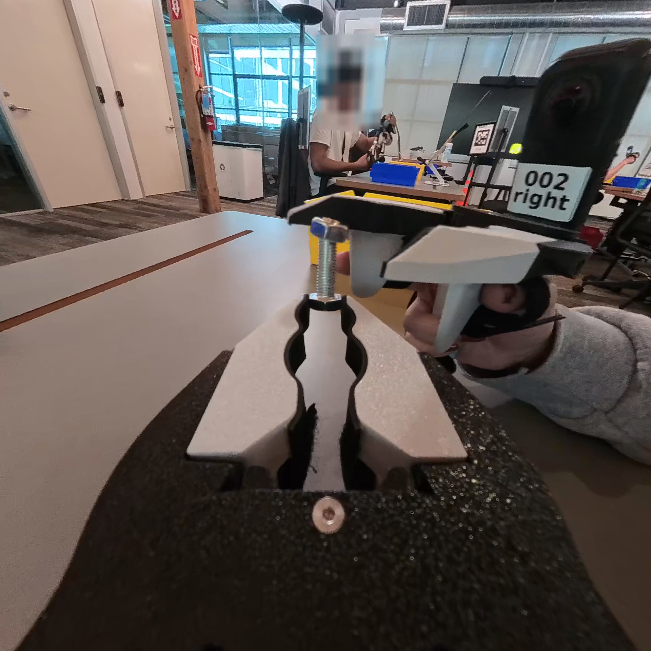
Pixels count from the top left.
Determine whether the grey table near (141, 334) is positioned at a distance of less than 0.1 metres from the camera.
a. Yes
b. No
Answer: b. No
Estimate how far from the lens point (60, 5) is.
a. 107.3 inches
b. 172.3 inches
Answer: a. 107.3 inches
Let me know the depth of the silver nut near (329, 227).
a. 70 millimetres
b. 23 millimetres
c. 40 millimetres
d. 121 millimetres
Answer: d. 121 millimetres
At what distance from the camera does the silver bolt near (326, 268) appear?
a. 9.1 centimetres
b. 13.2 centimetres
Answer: b. 13.2 centimetres
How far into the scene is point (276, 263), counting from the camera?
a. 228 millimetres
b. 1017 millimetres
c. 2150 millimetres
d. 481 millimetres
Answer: d. 481 millimetres
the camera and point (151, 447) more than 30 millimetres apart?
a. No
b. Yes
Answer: b. Yes
